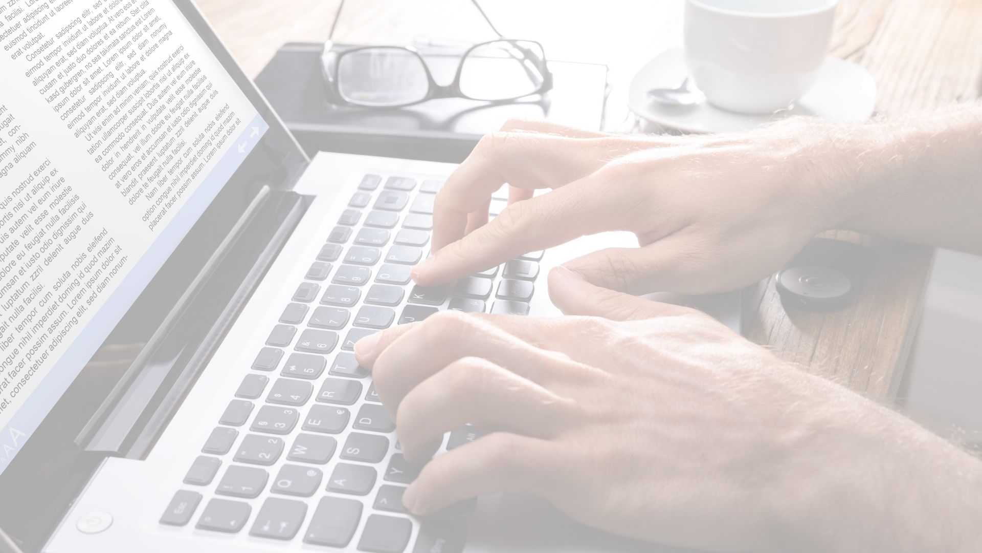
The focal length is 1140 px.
> Tell me the actual length of the white saucer.
15.1 centimetres.
> How long is it, the glasses lens at column 382, row 77?
5.9 centimetres.
> how long is the thing, the glasses frame
14.2 centimetres.
> Need depth of the white saucer from the camera.
68.8 centimetres.
> Please tell me the depth of the glasses lens at column 382, row 77 as seen from the camera.
74.2 centimetres.
